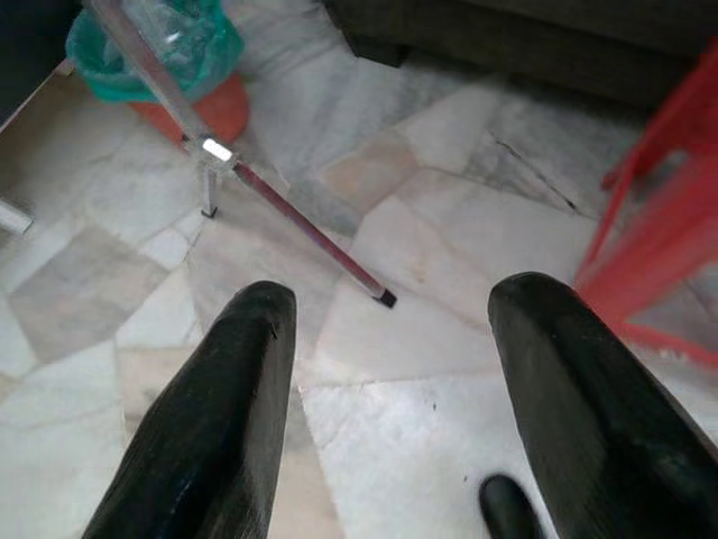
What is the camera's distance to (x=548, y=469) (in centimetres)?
7.7

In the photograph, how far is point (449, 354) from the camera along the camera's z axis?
70.5 centimetres

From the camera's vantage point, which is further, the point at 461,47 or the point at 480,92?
the point at 480,92

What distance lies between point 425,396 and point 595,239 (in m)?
0.330

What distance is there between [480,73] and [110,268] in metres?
0.821

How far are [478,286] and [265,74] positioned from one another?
67.2 cm

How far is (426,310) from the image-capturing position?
736 millimetres

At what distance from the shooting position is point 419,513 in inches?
24.83

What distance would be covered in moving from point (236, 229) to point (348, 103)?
0.344 m

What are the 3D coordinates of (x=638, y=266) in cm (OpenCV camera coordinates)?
(26.7, -0.4, 45.0)

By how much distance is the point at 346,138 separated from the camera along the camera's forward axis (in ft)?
2.928

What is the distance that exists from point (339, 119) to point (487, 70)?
311mm

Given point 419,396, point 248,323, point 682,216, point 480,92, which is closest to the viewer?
point 248,323

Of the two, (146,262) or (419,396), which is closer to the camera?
(419,396)

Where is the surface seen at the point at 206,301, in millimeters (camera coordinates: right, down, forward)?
(-288, 55, 802)

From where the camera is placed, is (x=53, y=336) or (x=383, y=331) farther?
(x=53, y=336)

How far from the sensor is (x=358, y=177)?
33.57 inches

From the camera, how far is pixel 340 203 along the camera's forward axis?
0.837 metres

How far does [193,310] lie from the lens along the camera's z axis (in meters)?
0.800

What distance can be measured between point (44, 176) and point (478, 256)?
0.954 meters

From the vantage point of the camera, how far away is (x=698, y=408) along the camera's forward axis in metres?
0.628

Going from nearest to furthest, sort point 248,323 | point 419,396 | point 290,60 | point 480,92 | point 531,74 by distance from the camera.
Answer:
point 248,323
point 419,396
point 531,74
point 480,92
point 290,60

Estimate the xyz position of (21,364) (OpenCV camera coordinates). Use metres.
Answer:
(-0.639, 0.172, 0.820)
